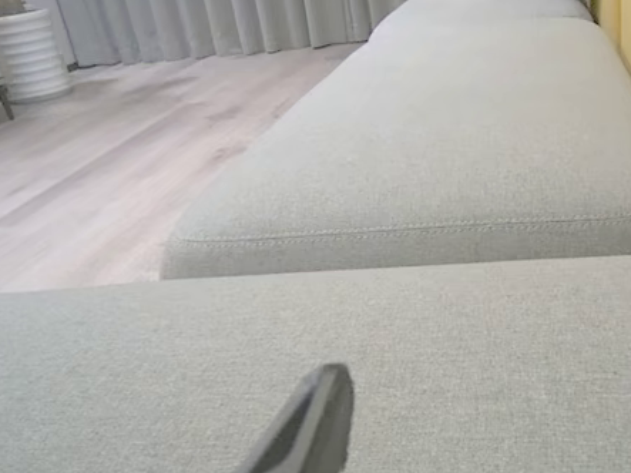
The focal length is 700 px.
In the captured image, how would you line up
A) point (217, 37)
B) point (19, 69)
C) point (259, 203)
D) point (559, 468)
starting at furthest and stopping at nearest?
point (217, 37), point (19, 69), point (259, 203), point (559, 468)

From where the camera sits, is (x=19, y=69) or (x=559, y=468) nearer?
(x=559, y=468)

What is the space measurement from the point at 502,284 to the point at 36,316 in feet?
1.092

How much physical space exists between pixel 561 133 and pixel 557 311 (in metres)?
0.436

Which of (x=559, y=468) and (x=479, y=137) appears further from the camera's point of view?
(x=479, y=137)

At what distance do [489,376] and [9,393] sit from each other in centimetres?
27.7

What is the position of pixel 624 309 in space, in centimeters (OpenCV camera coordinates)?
(17.7, 4.0, 37.9)

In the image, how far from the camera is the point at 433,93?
980 mm

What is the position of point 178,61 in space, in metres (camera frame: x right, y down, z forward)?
(-0.693, -0.914, 4.148)

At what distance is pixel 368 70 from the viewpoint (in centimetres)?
122.8

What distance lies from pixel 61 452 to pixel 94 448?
16 millimetres

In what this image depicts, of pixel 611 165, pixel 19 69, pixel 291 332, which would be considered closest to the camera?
pixel 291 332

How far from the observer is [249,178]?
0.816 m

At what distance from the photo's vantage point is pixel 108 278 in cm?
158.2

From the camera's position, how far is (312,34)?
3977mm

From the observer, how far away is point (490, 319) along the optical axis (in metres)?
0.399

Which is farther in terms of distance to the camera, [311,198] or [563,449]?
[311,198]

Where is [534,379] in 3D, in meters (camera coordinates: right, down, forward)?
(0.107, 0.070, 0.333)

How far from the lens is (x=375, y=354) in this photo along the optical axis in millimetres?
390

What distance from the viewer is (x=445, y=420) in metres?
0.319

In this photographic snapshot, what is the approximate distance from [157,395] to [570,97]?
0.709 metres

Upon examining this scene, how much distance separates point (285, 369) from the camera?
15.49 inches

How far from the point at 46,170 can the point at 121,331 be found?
213.6 cm
